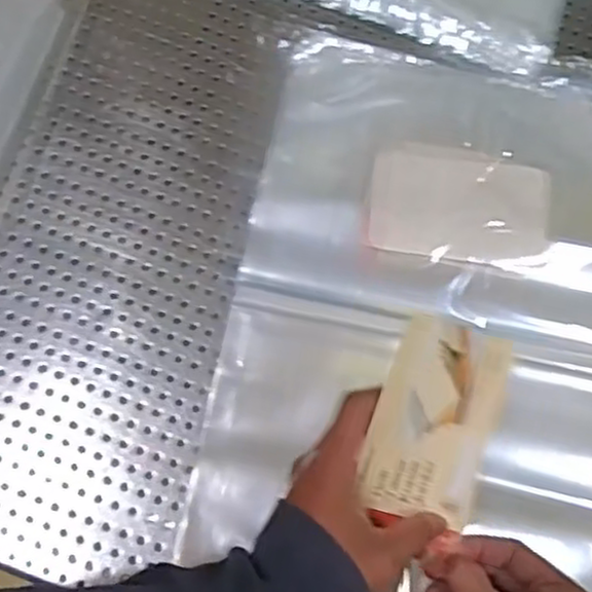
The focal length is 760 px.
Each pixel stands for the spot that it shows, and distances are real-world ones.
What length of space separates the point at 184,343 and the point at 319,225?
135mm

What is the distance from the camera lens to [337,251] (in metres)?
0.572

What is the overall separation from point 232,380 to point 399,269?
0.148m

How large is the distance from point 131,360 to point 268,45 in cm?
28.5

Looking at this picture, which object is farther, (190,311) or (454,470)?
(190,311)

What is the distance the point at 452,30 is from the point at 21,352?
438 mm

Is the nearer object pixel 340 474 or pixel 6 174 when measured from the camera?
pixel 340 474

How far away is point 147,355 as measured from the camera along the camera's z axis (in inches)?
22.32

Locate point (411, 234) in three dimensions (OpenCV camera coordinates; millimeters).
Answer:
(86, -46, 570)

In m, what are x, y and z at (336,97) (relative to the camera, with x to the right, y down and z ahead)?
(0.033, -0.160, 0.615)

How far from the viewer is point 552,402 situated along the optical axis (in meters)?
0.570

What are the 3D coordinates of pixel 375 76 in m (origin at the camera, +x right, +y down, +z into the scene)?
(0.065, -0.178, 0.619)

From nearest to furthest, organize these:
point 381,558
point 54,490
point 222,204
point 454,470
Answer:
point 381,558
point 454,470
point 54,490
point 222,204

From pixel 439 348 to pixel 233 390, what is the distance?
0.581 feet

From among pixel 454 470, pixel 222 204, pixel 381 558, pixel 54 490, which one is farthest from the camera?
pixel 222 204

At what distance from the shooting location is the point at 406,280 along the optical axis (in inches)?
22.39

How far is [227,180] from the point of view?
612mm

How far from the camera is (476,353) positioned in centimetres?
44.3

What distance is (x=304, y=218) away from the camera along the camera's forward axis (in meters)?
0.576

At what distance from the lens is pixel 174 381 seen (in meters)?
0.564

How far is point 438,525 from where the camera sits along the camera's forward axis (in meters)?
0.438

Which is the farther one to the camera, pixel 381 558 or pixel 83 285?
pixel 83 285

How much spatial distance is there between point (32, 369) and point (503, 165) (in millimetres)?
383
